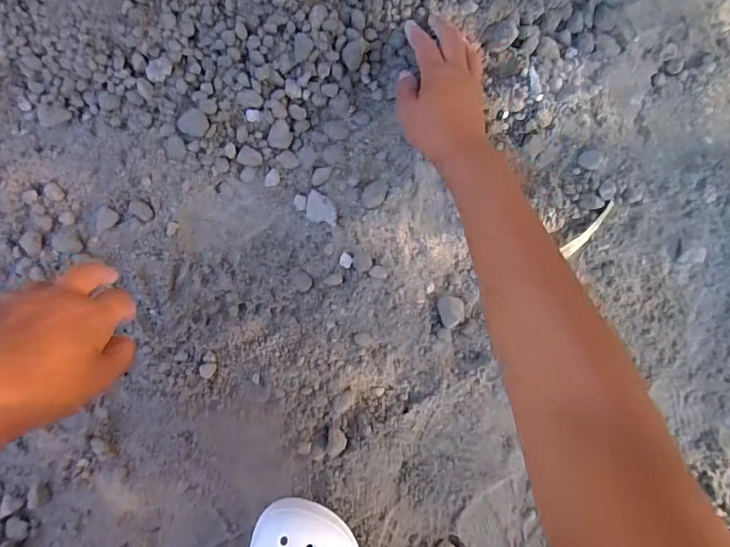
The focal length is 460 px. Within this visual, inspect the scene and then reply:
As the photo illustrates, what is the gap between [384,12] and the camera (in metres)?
0.460

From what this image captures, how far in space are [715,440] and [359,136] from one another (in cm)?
56.3

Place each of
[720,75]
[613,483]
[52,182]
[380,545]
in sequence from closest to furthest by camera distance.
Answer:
[613,483] → [52,182] → [380,545] → [720,75]

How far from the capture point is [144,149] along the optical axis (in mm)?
412

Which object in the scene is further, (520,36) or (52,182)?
(520,36)

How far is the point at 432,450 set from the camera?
1.608 feet

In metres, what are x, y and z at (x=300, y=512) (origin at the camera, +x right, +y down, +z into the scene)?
(-0.060, 0.220, 0.420)

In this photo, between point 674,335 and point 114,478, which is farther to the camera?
point 674,335

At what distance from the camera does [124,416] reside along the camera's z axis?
43.2 cm

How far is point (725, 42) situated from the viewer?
549 millimetres

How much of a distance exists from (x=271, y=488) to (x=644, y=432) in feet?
1.092

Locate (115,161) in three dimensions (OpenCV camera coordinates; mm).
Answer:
(-230, -103, 413)

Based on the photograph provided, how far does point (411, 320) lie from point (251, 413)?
18.5cm

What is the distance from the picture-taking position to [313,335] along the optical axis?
18.11 inches

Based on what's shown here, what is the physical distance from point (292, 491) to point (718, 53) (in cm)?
67.4

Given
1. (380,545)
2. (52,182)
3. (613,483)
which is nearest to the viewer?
(613,483)

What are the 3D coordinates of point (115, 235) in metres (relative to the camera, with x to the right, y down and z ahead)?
(-0.236, -0.036, 0.423)

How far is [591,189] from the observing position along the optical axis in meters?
0.523

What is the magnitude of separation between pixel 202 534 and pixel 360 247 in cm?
31.4

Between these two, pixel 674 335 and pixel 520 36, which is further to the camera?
pixel 674 335

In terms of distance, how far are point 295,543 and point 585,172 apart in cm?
48.3

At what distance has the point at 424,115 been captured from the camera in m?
0.411

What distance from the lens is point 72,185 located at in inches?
16.30
